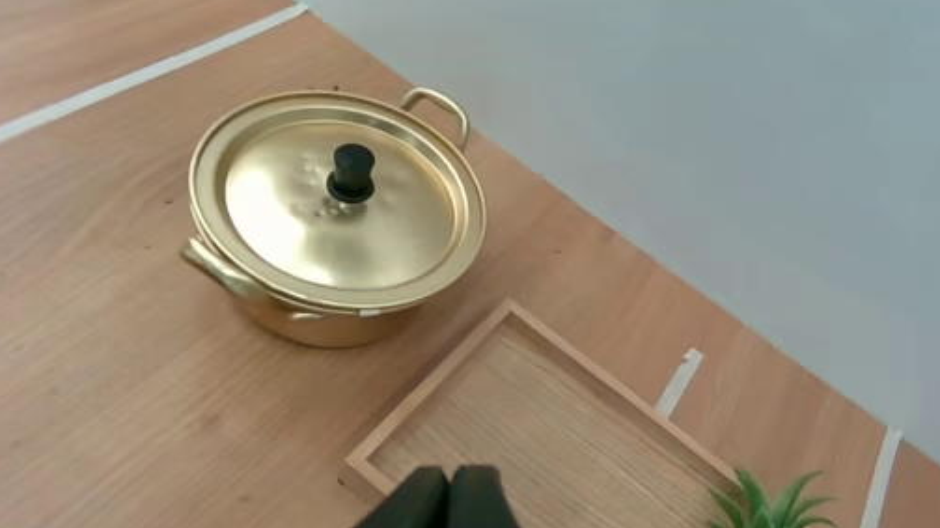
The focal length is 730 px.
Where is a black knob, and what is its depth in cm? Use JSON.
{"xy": [349, 174], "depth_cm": 40.4}
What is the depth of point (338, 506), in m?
0.39
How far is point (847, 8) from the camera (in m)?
0.42
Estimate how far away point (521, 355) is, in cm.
47.7
